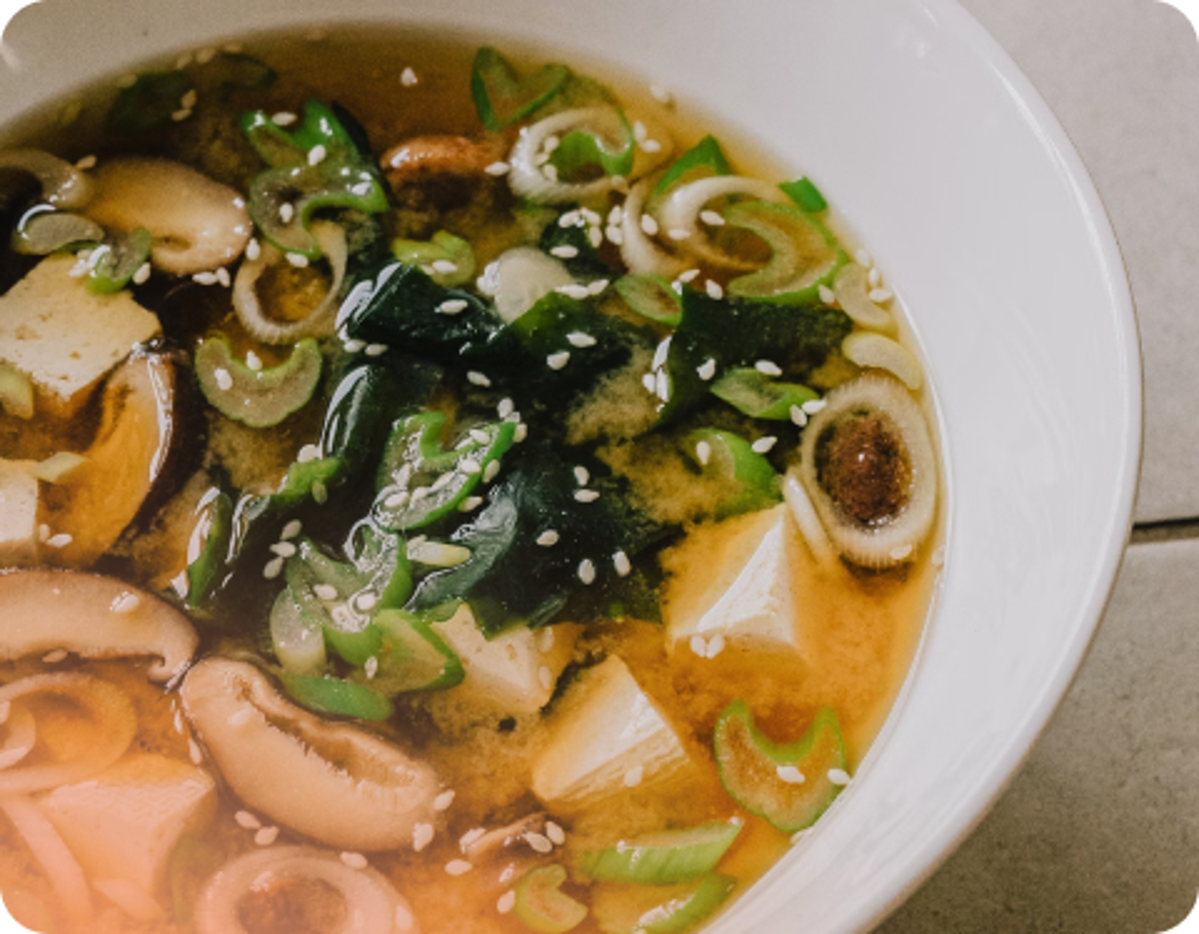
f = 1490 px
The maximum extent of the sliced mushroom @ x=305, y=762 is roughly 4.1 cm.
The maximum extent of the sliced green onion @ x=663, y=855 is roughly 2.3 cm.
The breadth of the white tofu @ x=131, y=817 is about 1.9 cm.
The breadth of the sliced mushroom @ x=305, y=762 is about 1.6 cm.
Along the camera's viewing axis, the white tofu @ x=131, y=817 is 21.4 cm out.
